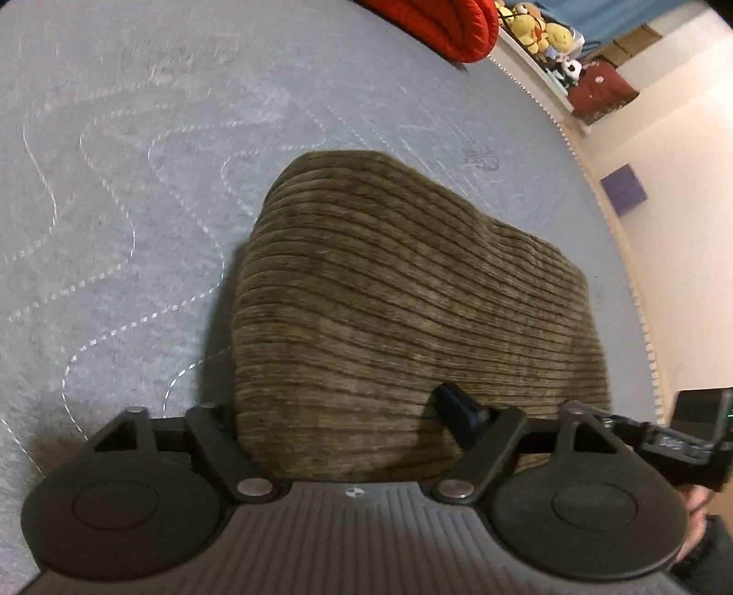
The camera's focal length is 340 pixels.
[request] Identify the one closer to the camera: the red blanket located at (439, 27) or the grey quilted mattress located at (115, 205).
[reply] The grey quilted mattress
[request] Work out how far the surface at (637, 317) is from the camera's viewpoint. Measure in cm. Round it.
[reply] ~90 centimetres
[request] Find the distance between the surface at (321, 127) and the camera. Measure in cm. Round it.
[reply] ~27 centimetres
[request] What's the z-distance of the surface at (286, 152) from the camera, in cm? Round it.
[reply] ~23 centimetres
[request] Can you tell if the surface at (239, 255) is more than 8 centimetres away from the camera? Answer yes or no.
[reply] Yes
